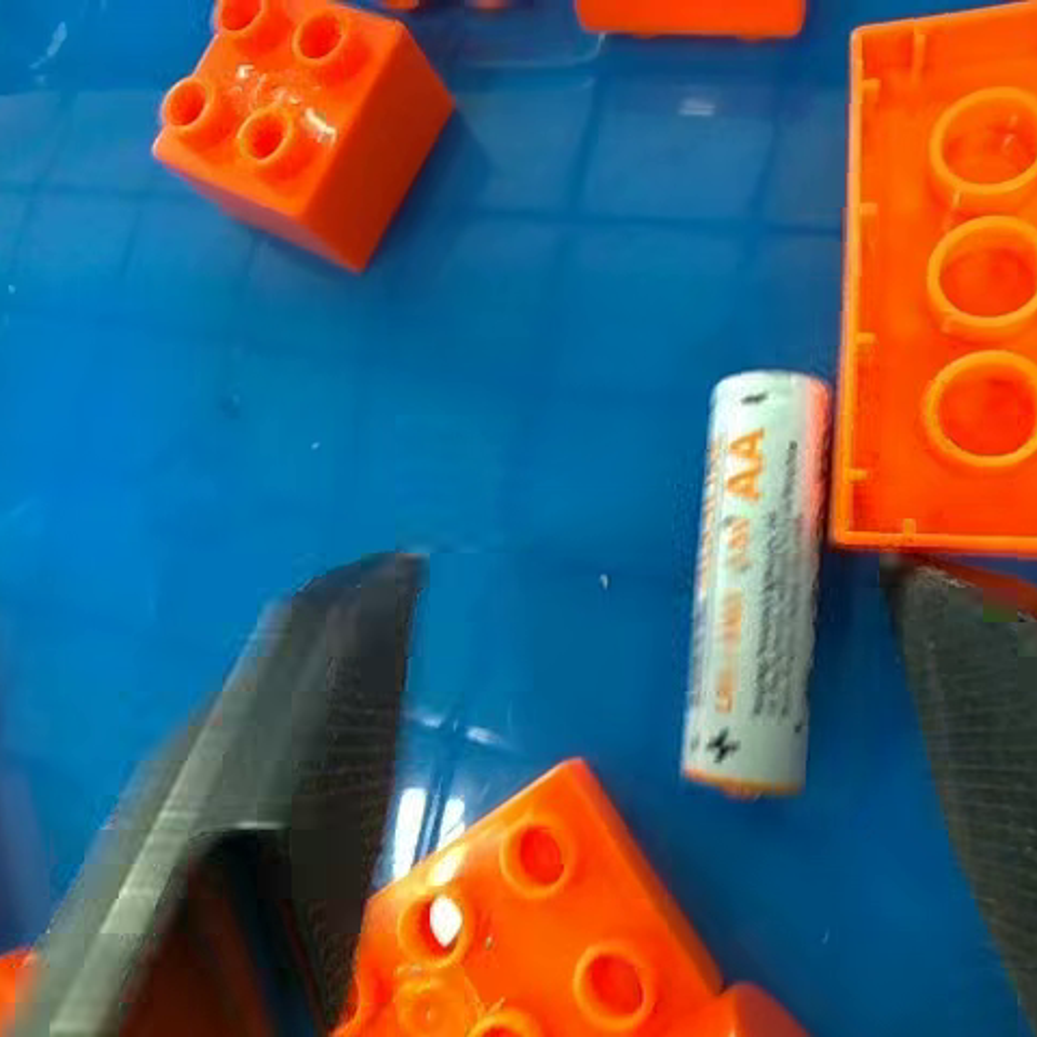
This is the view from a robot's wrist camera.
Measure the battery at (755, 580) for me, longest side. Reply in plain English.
5.0 centimetres end to end.

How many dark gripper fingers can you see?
Two

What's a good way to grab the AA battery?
Gently across its long sides

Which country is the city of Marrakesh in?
Marrakesh is in Morocco.

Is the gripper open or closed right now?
Open

